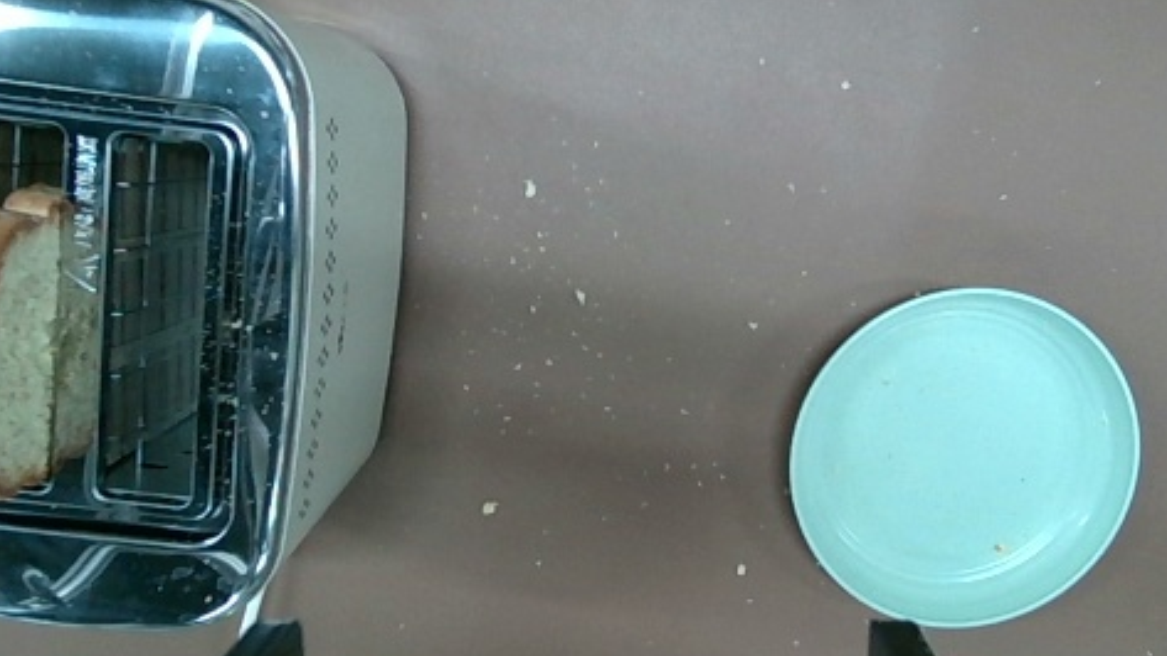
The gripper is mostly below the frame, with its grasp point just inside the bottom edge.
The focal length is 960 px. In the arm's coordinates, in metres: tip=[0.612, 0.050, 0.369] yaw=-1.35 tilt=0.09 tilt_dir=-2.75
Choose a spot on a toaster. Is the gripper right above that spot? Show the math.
Toaster: at (223, 139)
Spot straight below the gripper: (621, 276)
Offset right in the picture ≈ -0.136 m
Offset up in the picture ≈ 0.083 m
Picture right, in the arm's axes = (cos(yaw), sin(yaw)) = (cos(-1.35), sin(-1.35)) = (0.219, -0.976)
Picture up, in the arm's axes = (-sin(yaw), cos(yaw)) = (0.976, 0.219)
Move = offset right × picture right + offset up × picture up = -0.136 × (0.219, -0.976) + 0.083 × (0.976, 0.219) = (0.051, 0.151) m
Goal = tip + move = (0.612, 0.050) + (0.051, 0.151) = (0.663, 0.201) m
Distance to move = √(0.051² + 0.151²) = 0.159 m
Lined up (within 0.02 m)? 0.159 ≥ 0.02, so no
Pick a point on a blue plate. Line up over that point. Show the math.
Blue plate: at (968, 435)
Spot straight below the gripper: (621, 276)
Offset right in the picture ≈ 0.196 m
Offset up in the picture ≈ -0.097 m
Picture right, in the arm's axes = (cos(yaw), sin(yaw)) = (cos(-1.35), sin(-1.35)) = (0.219, -0.976)
Picture up, in the arm's axes = (-sin(yaw), cos(yaw)) = (0.976, 0.219)
Move = offset right × picture right + offset up × picture up = 0.196 × (0.219, -0.976) + (-0.097) × (0.976, 0.219) = (-0.052, -0.213) m
Goal = tip + move = (0.612, 0.050) + (-0.052, -0.213) = (0.560, -0.163) m
Distance to move = √((-0.052)² + (-0.213)²) = 0.219 m
Lined up already (within 0.02 m)? 0.219 ≥ 0.02, so no
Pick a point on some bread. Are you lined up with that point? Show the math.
Bread: at (8, 368)
Spot straight below the gripper: (621, 276)
Offset right in the picture ≈ -0.199 m
Offset up in the picture ≈ 0.011 m, ignoring height (the point only appears below the landing spot because of the viewpoint)
Picture right, in the arm's axes = (cos(yaw), sin(yaw)) = (cos(-1.35), sin(-1.35)) = (0.219, -0.976)
Picture up, in the arm's axes = (-sin(yaw), cos(yaw)) = (0.976, 0.219)
Move = offset right × picture right + offset up × picture up = -0.199 × (0.219, -0.976) + 0.011 × (0.976, 0.219) = (-0.033, 0.197) m
Goal = tip + move = (0.612, 0.050) + (-0.033, 0.197) = (0.579, 0.247) m
Distance to move = √((-0.033)² + 0.197²) = 0.200 m
Lined up (within 0.02 m)? 0.200 ≥ 0.02, so no
